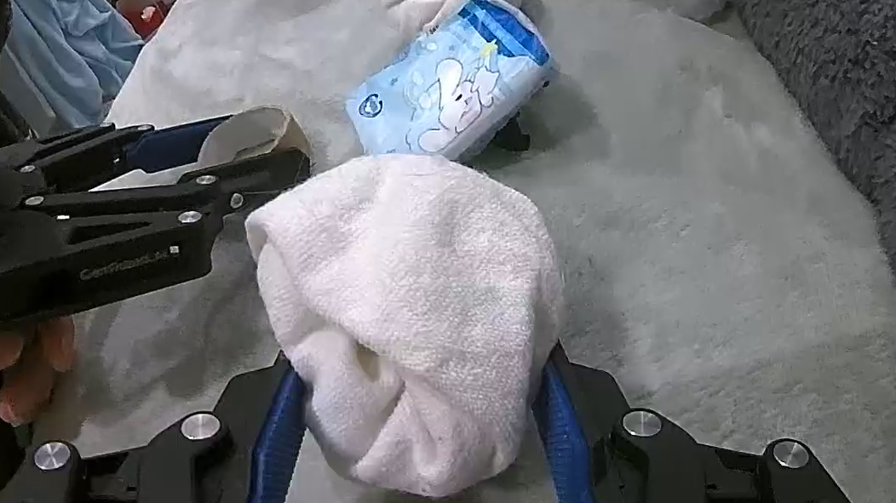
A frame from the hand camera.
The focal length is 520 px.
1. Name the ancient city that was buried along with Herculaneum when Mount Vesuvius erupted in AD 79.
The city was Pompeii.
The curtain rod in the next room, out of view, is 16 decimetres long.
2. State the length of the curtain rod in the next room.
The curtain rod is 16 decimetres long.
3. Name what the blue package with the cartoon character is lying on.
A pale, fuzzy blanket-like surface
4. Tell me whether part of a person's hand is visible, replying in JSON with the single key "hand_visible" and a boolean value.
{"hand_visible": true}
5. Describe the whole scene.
A gripper with blue-padded black jaws holds a bunched-up white cloth above a pale, fuzzy surface. Behind it lies a light blue package with a cartoon character on it. At the left, another black gripper holds a pale, curved, ring-like object, and part of a person's hand is visible.
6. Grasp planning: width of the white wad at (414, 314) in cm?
Approximately 5.6 centimeters.
